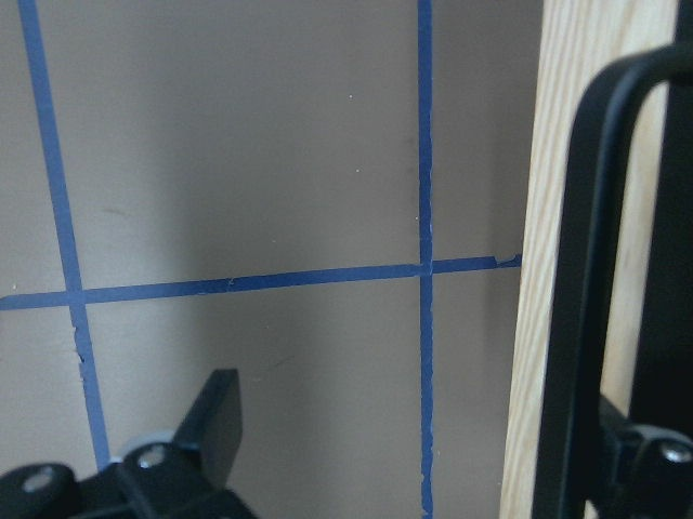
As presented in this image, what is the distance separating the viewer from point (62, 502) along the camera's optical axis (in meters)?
0.089

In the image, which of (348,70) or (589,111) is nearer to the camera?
(589,111)

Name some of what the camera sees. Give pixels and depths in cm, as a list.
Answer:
- bar (579, 271): 10.5 cm

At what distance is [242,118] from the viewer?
1.064 feet

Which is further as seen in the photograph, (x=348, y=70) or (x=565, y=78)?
(x=348, y=70)

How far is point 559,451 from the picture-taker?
0.115 m

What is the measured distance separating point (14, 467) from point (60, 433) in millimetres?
40

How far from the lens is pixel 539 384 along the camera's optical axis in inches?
7.97

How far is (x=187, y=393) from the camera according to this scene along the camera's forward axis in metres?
0.358

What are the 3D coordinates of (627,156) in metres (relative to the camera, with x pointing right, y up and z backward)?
(0.053, 0.020, -0.099)

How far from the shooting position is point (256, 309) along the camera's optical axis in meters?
0.353

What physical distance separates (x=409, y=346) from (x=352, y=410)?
65 millimetres

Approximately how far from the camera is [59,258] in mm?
324

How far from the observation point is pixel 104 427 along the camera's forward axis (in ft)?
1.159

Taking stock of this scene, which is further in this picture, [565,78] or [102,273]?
[102,273]

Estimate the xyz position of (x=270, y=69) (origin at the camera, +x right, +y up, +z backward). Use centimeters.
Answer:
(-5.4, 11.9, -32.1)

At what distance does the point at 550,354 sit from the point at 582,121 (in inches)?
2.08

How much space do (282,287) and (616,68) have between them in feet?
0.910
